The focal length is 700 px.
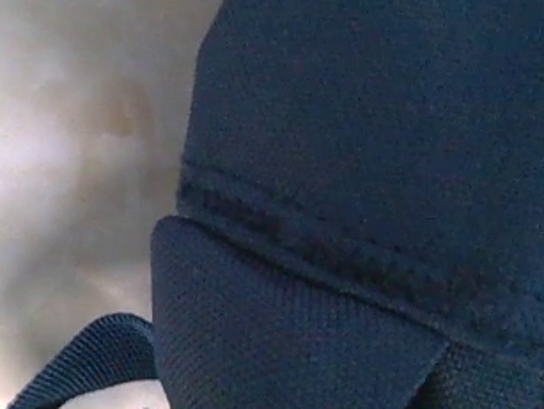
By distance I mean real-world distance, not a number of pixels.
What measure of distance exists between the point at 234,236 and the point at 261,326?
19 mm

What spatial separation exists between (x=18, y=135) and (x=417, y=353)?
100 mm

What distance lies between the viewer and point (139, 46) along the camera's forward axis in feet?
0.514

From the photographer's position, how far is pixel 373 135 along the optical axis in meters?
0.099

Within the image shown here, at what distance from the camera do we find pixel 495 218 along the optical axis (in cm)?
9.5

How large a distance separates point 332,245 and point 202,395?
0.089 feet

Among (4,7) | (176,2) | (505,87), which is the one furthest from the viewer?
(176,2)

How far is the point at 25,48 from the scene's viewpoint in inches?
5.56

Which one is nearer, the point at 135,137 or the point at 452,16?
the point at 452,16

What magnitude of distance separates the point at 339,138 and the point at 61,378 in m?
0.083

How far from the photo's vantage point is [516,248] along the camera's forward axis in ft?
0.309

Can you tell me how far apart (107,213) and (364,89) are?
3.45 inches

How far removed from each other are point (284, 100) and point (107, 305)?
0.097 meters

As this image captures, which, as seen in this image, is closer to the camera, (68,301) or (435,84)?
(435,84)

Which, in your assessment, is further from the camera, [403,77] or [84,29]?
[84,29]

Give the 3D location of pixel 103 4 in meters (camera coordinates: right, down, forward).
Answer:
(-0.036, -0.043, 0.148)

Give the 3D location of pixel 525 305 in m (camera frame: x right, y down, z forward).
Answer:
(0.033, 0.013, 0.093)

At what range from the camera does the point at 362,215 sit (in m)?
0.097

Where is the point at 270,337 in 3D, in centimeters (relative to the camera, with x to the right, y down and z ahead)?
(0.0, 1.6, 8.5)

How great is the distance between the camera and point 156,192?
175mm

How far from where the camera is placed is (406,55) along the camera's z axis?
10.1 centimetres

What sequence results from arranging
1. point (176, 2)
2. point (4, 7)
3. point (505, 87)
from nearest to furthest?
point (505, 87) → point (4, 7) → point (176, 2)

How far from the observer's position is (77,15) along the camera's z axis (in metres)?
0.145
